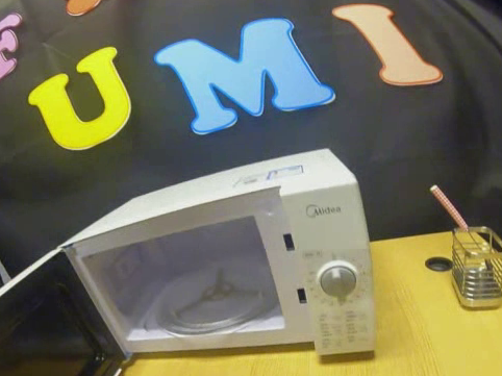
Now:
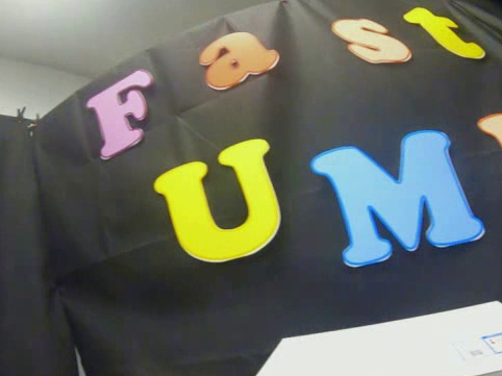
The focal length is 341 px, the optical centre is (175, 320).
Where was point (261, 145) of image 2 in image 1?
[111, 51]
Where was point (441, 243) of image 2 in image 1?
[287, 107]
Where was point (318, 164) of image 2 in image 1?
[160, 57]
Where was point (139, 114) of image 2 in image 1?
[11, 47]
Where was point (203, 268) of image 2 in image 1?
[77, 156]
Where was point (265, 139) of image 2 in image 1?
[113, 45]
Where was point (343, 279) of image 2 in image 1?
[196, 148]
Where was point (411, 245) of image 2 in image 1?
[257, 111]
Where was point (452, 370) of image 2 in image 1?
[217, 195]
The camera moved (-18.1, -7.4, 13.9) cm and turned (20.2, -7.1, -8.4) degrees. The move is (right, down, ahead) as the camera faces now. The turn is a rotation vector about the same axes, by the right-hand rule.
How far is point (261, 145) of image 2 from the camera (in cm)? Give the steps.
In image 1: (111, 51)
Lens distortion: too large to triangulate
Estimated depth ~ 70.8 cm
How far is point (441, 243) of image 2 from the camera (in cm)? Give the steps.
In image 1: (287, 107)
Lens distortion: too large to triangulate
Estimated depth ~ 55.1 cm
